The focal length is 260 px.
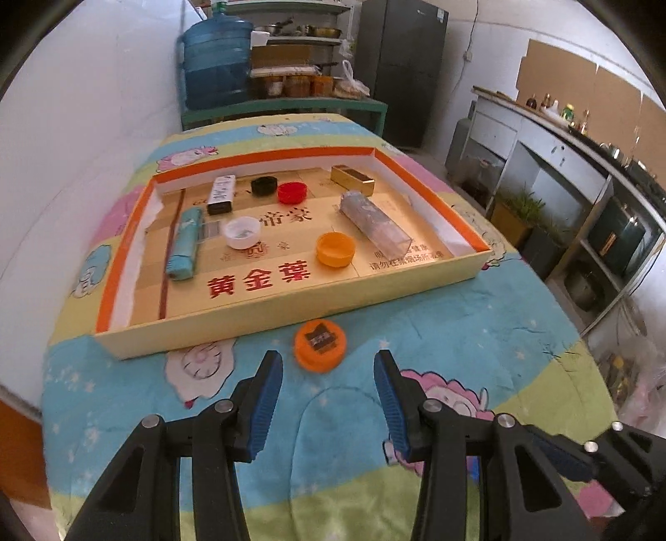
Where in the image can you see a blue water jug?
[217,67]

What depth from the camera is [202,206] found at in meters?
0.240

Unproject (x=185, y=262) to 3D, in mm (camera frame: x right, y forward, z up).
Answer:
(-109, 171, 21)

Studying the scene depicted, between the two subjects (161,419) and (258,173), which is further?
(258,173)

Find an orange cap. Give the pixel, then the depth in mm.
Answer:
(335, 248), 200 mm

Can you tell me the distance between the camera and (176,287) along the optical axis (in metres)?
0.170

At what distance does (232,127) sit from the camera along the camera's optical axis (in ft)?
1.583

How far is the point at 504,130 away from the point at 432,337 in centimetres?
134.3

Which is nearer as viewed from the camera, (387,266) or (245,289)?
(245,289)

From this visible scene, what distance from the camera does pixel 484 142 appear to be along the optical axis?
1013 millimetres

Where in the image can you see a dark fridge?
[399, 63]

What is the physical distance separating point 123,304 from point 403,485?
21.7 centimetres

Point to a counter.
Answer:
(583, 166)

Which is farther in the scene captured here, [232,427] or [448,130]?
[448,130]

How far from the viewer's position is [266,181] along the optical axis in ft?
0.859

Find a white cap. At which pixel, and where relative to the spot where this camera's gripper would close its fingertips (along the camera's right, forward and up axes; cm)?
(241, 233), offset (-7.3, 6.8, 8.2)

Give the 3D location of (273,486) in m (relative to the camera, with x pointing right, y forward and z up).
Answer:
(-0.028, 0.099, -0.099)

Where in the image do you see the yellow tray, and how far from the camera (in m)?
[291, 307], 0.146 m

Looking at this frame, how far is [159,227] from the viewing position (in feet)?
0.698

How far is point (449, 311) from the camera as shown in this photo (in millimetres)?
180

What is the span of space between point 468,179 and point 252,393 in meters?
1.654

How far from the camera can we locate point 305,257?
0.655ft

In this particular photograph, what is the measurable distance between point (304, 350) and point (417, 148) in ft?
7.961
